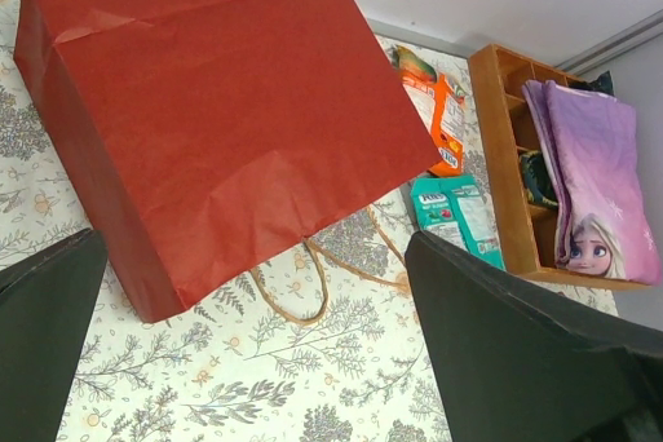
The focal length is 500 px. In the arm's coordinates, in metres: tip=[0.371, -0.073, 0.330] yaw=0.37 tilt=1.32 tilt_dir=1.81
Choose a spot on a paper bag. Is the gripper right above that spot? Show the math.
Paper bag: pixel (221, 102)
Going straight down, the gripper lands at: (78, 336)
Offset right in the image ≈ 0.064 m
Offset up in the image ≈ 0.167 m
Image right, in the arm's axes = (cos(yaw), sin(yaw)) = (cos(0.37), sin(0.37)) = (0.932, 0.362)
Image up, in the arm's axes = (-sin(yaw), cos(yaw)) = (-0.362, 0.932)
Move = offset right × image right + offset up × image up = 0.064 × (0.932, 0.362) + 0.167 × (-0.362, 0.932) = (-0.001, 0.179) m
Goal = tip + move = (0.371, -0.073) + (-0.001, 0.179) = (0.370, 0.106) m
Length of the move = √((-0.001)² + 0.179²) = 0.179 m
Lined up (within 0.02 m)? 0.179 ≥ 0.02, so no
